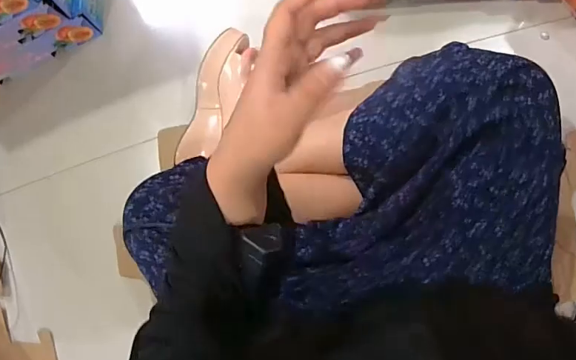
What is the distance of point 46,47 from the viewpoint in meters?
0.835

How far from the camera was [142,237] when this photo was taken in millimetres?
561

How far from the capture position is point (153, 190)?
22.57 inches

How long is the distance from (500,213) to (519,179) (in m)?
0.045

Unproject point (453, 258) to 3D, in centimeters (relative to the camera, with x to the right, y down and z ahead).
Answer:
(18.7, 9.4, 49.7)

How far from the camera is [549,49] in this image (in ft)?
2.223

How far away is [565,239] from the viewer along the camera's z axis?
620 millimetres

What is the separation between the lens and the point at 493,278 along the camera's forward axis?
1.577ft

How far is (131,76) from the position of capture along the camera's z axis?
0.820 metres

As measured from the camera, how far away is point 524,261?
0.476 meters

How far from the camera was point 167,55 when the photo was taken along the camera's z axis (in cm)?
82.7

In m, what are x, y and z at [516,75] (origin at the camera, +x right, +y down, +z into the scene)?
(0.264, -0.119, 0.471)

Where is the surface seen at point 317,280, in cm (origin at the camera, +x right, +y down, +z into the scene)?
(3.5, 12.9, 57.2)
